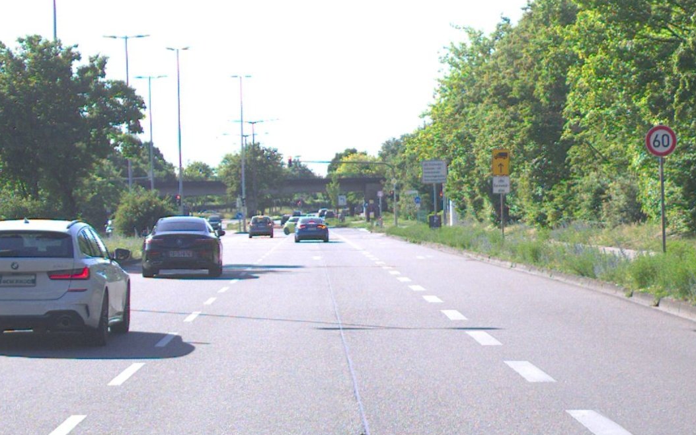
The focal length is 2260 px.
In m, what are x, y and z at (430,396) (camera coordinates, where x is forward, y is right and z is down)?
(18.56, 0.68, 1.46)

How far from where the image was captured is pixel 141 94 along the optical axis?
72319mm

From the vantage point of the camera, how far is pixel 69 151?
65.3 meters

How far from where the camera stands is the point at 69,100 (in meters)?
66.3

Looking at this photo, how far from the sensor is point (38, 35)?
218ft

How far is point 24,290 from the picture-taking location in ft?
80.6

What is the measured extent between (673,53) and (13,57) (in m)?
24.0

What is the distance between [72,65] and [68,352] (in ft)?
140

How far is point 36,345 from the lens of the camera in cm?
2552

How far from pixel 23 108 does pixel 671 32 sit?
2146cm

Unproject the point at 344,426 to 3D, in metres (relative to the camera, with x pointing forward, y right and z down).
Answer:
(16.03, -0.03, 1.47)

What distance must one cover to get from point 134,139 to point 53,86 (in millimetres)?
5539

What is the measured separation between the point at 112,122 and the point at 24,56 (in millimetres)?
3472

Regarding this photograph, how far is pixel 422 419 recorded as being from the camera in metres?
16.5

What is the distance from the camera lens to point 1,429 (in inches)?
632

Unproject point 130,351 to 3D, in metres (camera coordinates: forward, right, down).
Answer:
(24.78, -2.37, 1.45)

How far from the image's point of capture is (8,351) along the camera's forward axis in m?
24.7
